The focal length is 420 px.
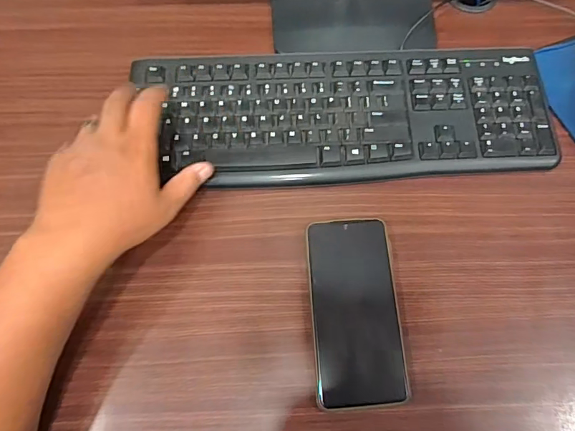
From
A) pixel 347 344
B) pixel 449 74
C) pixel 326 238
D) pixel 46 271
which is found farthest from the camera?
pixel 449 74

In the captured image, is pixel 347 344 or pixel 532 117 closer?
pixel 347 344

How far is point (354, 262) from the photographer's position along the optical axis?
1.237 ft

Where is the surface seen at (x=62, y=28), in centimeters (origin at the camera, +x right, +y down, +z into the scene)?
(-25.8, -21.7, 51.5)

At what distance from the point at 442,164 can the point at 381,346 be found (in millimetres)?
190

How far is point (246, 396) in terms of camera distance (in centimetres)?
35.6

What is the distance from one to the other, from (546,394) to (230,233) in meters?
0.315

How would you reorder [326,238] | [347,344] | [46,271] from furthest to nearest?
1. [326,238]
2. [347,344]
3. [46,271]

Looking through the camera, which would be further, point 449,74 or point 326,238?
point 449,74

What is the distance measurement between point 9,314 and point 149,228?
0.110 m

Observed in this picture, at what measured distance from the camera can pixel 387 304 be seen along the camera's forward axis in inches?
14.25

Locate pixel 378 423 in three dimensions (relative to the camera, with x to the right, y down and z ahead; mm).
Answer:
(76, 173, 339)

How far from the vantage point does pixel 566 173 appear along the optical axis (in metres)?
0.406

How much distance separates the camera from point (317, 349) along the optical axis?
35.4 centimetres

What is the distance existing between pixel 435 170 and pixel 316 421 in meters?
0.258

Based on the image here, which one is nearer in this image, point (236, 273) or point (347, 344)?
point (347, 344)

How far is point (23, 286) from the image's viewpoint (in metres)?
0.302

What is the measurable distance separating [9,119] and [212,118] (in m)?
0.223

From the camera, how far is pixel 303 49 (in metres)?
0.485

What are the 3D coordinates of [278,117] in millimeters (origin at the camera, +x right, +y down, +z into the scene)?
(-8, -100, 432)

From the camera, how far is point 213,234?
1.336 ft

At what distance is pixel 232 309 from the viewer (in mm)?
383

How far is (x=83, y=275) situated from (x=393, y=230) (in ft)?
0.866
